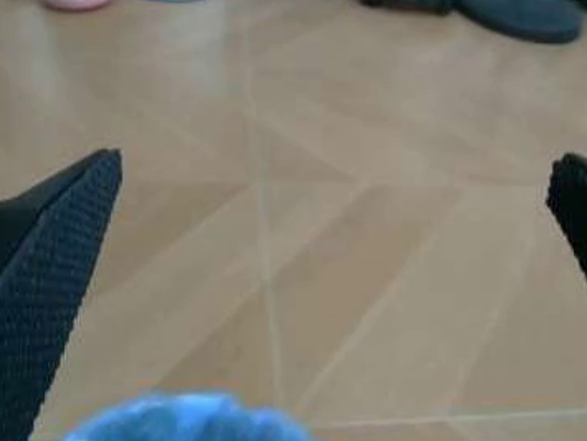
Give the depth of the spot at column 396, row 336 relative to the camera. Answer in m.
Close to 0.52 meters.
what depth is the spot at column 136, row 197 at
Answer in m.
Depth: 0.51 meters.
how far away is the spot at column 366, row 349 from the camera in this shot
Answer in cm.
It's roughly 52 centimeters from the lens.
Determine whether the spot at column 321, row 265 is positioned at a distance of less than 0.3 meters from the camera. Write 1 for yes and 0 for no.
0
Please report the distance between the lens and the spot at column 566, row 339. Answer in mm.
I'd say 565 millimeters.
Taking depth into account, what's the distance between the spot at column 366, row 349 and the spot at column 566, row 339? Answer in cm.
That's roughly 22 centimeters.
